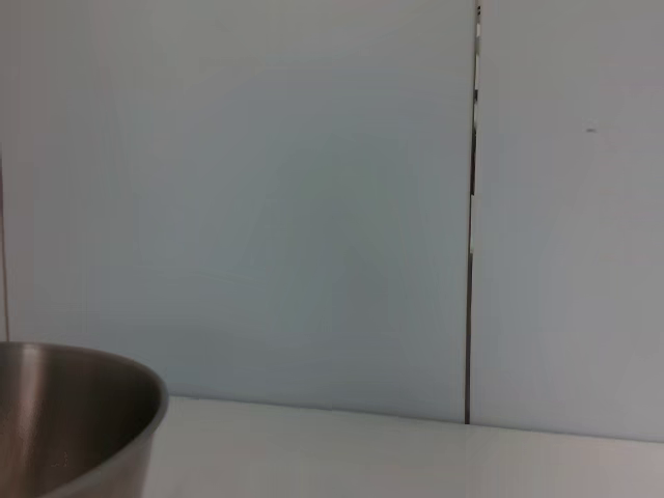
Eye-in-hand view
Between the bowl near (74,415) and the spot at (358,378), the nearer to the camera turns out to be the bowl near (74,415).
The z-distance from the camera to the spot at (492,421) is 18.6 in.
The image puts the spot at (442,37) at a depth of 17.1 in.
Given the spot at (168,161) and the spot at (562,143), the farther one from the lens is the spot at (168,161).
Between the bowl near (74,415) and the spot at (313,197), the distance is 9.5 in.
